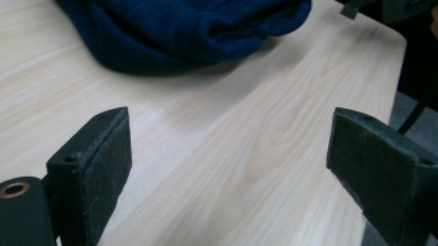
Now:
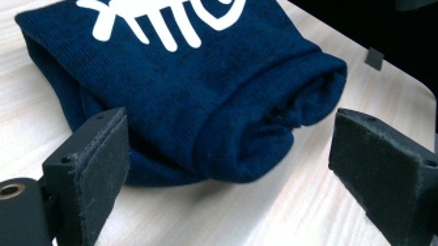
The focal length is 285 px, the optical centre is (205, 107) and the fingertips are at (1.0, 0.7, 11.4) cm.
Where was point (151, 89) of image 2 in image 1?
out of view
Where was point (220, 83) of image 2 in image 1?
[200, 5]
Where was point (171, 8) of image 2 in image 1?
out of view
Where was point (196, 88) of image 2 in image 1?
[181, 6]
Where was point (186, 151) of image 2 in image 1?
[169, 34]
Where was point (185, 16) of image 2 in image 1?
out of view
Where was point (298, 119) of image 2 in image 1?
[266, 29]
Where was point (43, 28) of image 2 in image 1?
out of view
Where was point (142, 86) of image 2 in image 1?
out of view
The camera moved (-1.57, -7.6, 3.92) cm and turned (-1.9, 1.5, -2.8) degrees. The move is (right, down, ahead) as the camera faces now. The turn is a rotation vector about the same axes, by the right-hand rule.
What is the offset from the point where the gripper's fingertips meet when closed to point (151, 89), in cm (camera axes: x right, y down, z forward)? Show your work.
Same point in image 1: out of view, so can't triangulate
Estimated depth ≈ 15.4 cm
Right of the camera = (x - centre x) · depth / focal length = (151 - 205) · 15.4 / 285 = -2.9 cm
Down from the camera = (y - centre y) · depth / focal length = (89 - 107) · 15.4 / 285 = -1.0 cm
From the fingertips = (right, down, depth) - fingertips = (-2.9, -1.0, 15.4) - (1.0, 0.7, 11.4) = (-3.9, -1.7, 4.0) cm
Would closing now pinch that exact spot? no
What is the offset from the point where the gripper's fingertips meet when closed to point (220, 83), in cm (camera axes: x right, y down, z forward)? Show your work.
Same point in image 1: (200, 5)
Lens distortion: small
Without the rotation = (200, 5) rotated by (1.9, -1.5, 2.8) degrees = (198, -6)
Parallax in y = -6 - 83 = -89 px
Pixels from centre = -6 - 107 = -113 px
Depth = (focal length · move down - pixels from centre · move ahead) / parallax = (285 · (-7.6) - (-113) · 3.92) / (-89) = (-2166 - (-442.96)) / (-89) = -1723.04 / (-89) = 19.4 cm
Right of the camera = (x - centre x) · depth / focal length = (220 - 205) · 19.4 / 285 = 1.0 cm
Down from the camera = (y - centre y) · depth / focal length = (83 - 107) · 19.4 / 285 = -1.6 cm
From the fingertips = (right, down, depth) - fingertips = (1.0, -1.6, 19.4) - (1.0, 0.7, 11.4) = (0.0, -2.3, 8.0) cm
Would closing now pinch that exact spot? no
